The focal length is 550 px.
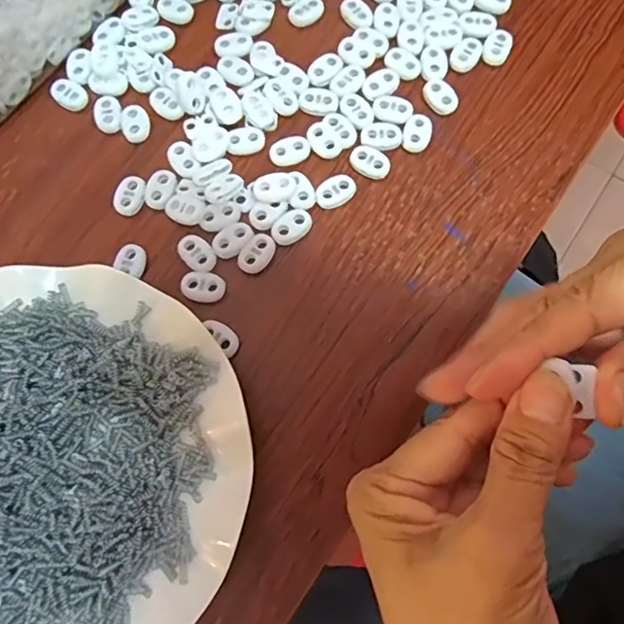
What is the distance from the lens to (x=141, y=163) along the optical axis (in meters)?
0.305

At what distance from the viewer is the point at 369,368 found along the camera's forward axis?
273 millimetres

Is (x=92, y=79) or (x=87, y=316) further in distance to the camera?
(x=92, y=79)

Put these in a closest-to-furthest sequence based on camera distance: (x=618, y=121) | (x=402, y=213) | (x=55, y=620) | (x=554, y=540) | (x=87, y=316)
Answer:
(x=55, y=620), (x=87, y=316), (x=402, y=213), (x=554, y=540), (x=618, y=121)

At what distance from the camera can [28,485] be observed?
9.59 inches

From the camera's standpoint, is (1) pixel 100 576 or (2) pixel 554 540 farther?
(2) pixel 554 540

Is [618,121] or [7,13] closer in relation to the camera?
[7,13]

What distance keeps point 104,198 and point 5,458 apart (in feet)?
0.472

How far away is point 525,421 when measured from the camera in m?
0.177

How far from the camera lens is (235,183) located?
0.295 m

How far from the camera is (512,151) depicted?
306 millimetres

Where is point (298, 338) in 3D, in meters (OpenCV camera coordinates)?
(-0.007, 0.014, 0.277)

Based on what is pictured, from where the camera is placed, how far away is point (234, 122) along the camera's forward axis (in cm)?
30.3

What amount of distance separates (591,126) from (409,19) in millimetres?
122

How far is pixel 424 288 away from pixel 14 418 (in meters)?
0.207

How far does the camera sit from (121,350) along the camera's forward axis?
0.847 feet

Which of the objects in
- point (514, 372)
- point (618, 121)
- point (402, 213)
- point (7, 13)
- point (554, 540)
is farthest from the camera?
point (618, 121)

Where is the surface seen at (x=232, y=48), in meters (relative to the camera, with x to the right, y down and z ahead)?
(-0.046, -0.155, 0.320)

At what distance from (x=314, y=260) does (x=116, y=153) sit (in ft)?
0.429

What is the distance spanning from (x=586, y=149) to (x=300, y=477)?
0.237 m

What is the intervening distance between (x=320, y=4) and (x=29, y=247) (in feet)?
0.720

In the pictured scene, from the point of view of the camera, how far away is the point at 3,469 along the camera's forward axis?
243 millimetres

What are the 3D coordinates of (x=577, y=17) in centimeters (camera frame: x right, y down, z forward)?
(16.0, -17.8, 32.9)
